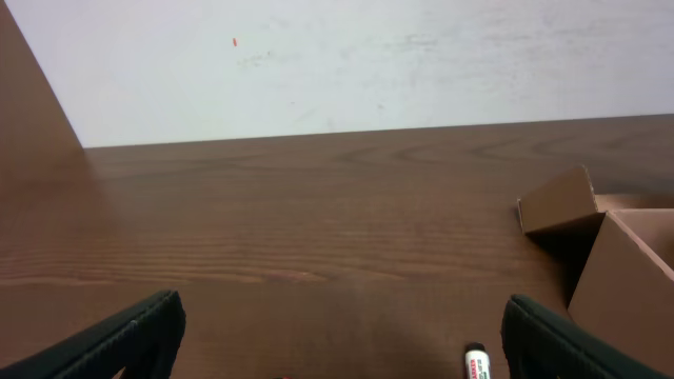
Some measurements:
Question: Q: in the gripper's frame, how should the end effector translate to align with the marker at (476, 354), in centimeters?
Answer: right 9.7 cm / down 13.7 cm

Question: Determine if the end effector, advanced 5 cm along its pointing direction, would still be short of the marker at (476, 354). (yes/no)
Answer: yes

